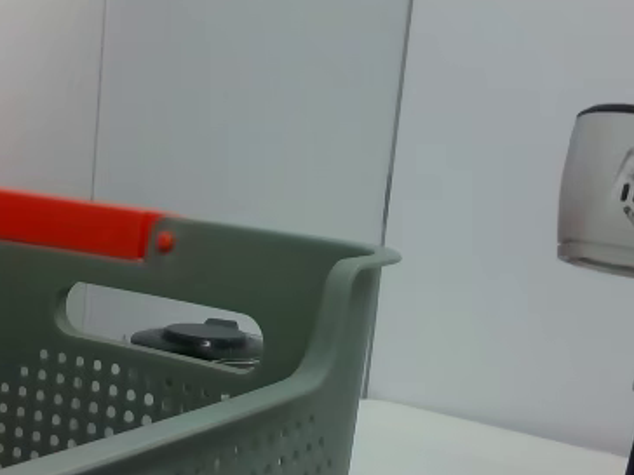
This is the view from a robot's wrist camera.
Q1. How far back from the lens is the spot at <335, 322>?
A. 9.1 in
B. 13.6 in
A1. B

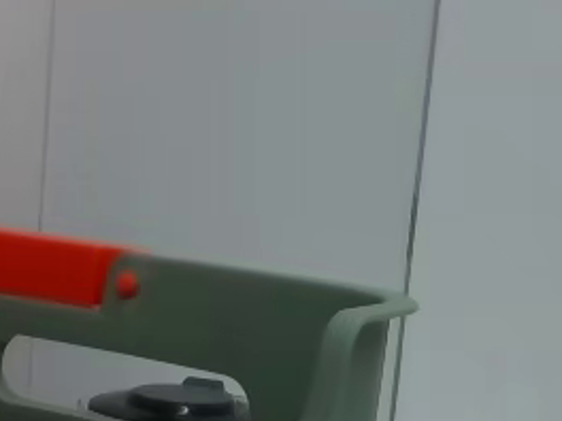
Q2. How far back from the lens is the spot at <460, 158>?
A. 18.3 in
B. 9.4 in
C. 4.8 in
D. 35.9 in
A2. D

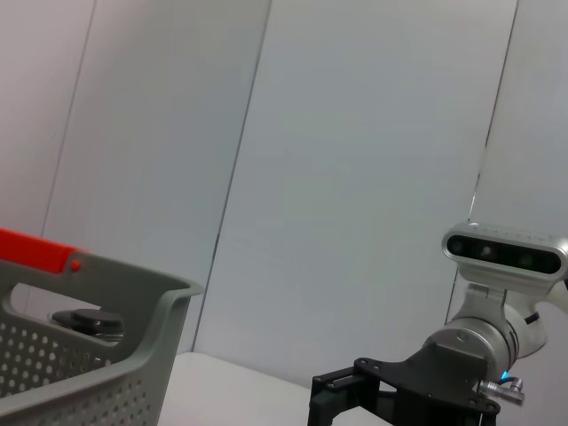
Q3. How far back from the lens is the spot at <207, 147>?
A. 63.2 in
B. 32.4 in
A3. B

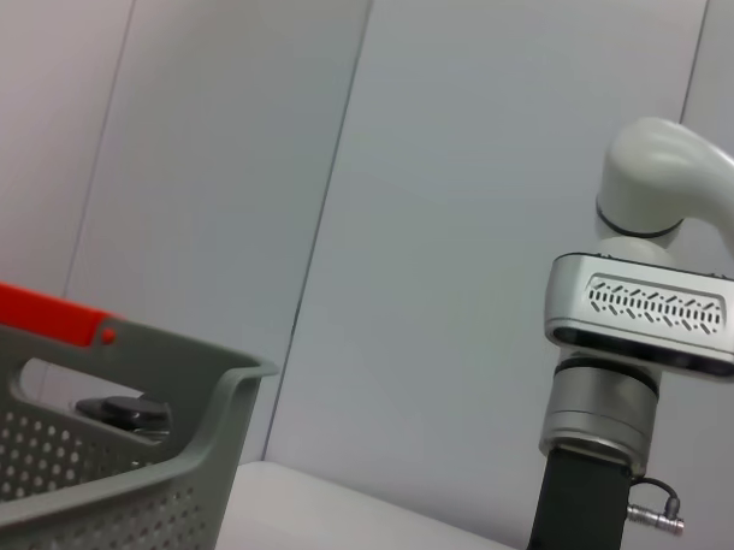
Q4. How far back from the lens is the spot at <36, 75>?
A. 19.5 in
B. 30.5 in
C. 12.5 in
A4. A

